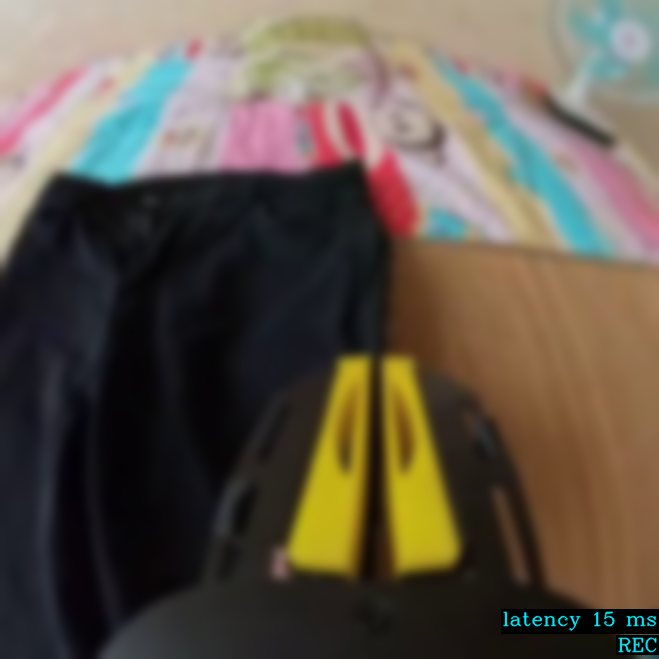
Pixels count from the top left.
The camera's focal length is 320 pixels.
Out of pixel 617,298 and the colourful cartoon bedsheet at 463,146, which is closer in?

pixel 617,298

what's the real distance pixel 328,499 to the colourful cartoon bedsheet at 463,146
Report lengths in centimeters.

48.8cm

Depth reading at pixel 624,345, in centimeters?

26.7cm

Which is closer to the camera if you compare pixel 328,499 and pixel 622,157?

pixel 328,499

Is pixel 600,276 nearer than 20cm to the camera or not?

nope

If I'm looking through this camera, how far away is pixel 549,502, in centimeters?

19.2cm

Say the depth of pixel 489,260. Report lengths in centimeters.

30.0cm

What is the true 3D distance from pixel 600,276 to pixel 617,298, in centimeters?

3.5cm

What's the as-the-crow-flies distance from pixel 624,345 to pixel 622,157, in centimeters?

67.3cm

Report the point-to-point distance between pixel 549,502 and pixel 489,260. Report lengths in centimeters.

23.2cm

